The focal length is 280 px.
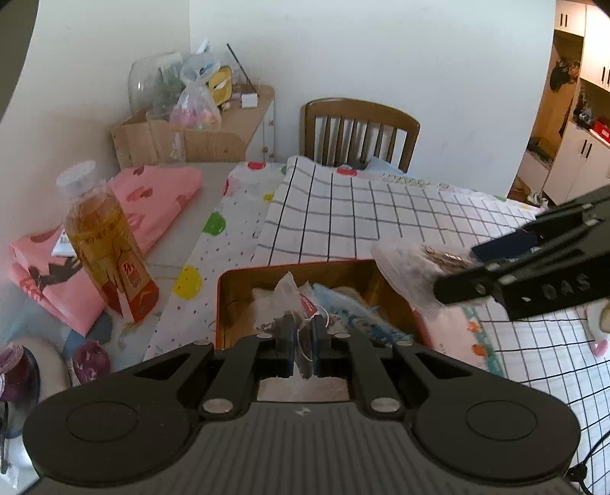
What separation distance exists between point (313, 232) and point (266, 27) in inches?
37.40

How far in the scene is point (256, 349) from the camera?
95 millimetres

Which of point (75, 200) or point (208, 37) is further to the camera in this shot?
point (208, 37)

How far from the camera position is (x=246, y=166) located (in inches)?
22.76

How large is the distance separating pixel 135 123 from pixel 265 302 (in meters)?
0.543

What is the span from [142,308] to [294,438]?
30.7 centimetres

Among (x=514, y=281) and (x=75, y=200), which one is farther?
(x=75, y=200)

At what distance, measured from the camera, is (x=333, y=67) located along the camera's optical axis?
3.125 feet

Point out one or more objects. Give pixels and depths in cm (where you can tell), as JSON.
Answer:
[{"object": "open tin", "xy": [229, 297], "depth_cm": 29.6}, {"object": "small clear sachet", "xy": [296, 301]}]

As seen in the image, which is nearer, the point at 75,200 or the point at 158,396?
the point at 158,396

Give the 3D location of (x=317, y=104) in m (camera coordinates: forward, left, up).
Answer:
(0.993, -0.059, 0.577)

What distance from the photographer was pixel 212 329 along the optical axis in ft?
0.984

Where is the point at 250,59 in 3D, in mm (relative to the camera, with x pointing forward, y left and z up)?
(933, 205, 774)

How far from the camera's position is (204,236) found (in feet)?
1.331

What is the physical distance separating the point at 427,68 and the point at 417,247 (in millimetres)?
1138

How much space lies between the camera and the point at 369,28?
32.56 inches

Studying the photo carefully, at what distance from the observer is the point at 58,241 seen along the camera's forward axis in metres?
0.358

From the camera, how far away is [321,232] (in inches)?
16.87
